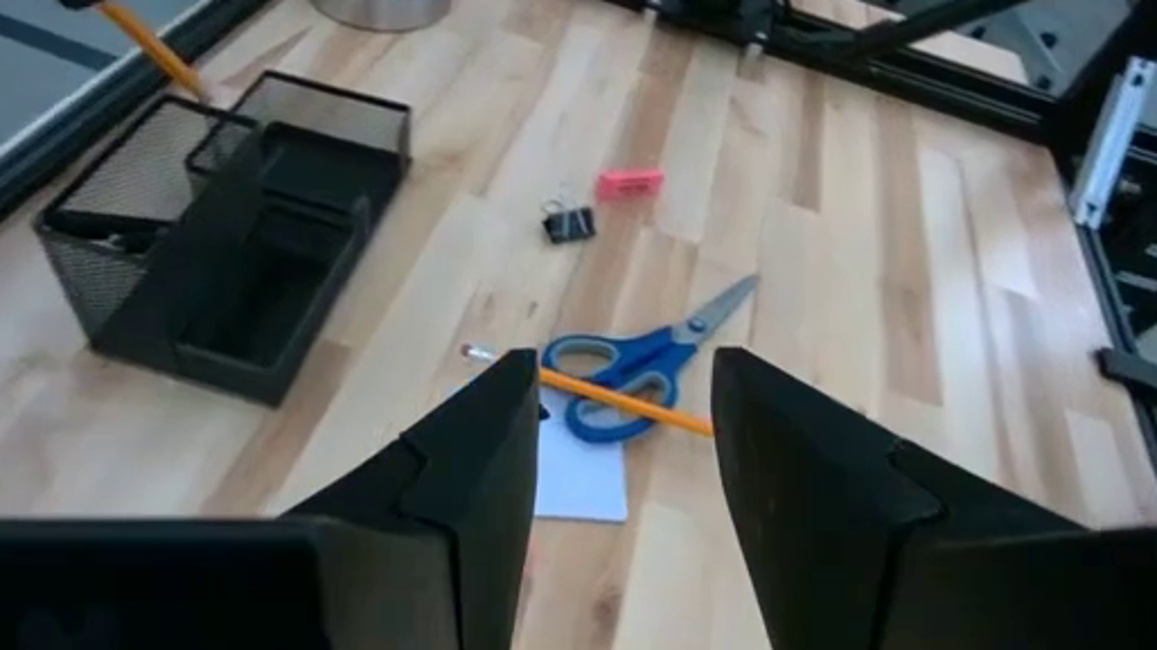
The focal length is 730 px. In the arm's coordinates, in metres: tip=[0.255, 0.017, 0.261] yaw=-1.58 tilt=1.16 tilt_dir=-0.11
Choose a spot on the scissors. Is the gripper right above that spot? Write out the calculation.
Scissors: at (646, 359)
Going straight down, the gripper lands: below the picture
Offset right in the picture ~ 0.094 m
Offset up in the picture ~ 0.208 m
Picture right, in the arm's axes = (cos(yaw), sin(yaw)) = (cos(-1.58), sin(-1.58)) = (-0.009, -1.000)
Picture up, in the arm's axes = (-sin(yaw), cos(yaw)) = (1.000, -0.009)
Move = offset right * picture right + offset up * picture up = 0.094 * (-0.009, -1.000) + 0.208 * (1.000, -0.009) = (0.207, -0.096) m
Target = tip + move = (0.255, 0.017) + (0.207, -0.096) = (0.462, -0.079) m
Length of the move = sqrt(0.207**2 + (-0.096)**2) = 0.228 m
Lined up (within 0.02 m)? 0.228 >= 0.02, so no
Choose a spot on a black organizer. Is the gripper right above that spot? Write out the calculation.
Black organizer: at (206, 231)
Going straight down, the gripper lands: below the picture
Offset right in the picture ~ -0.151 m
Offset up in the picture ~ 0.205 m
Picture right, in the arm's axes = (cos(yaw), sin(yaw)) = (cos(-1.58), sin(-1.58)) = (-0.009, -1.000)
Picture up, in the arm's axes = (-sin(yaw), cos(yaw)) = (1.000, -0.009)
Move = offset right * picture right + offset up * picture up = -0.151 * (-0.009, -1.000) + 0.205 * (1.000, -0.009) = (0.206, 0.149) m
Target = tip + move = (0.255, 0.017) + (0.206, 0.149) = (0.461, 0.166) m
Length of the move = sqrt(0.206**2 + 0.149**2) = 0.254 m
Lined up (within 0.02 m)? 0.254 >= 0.02, so no
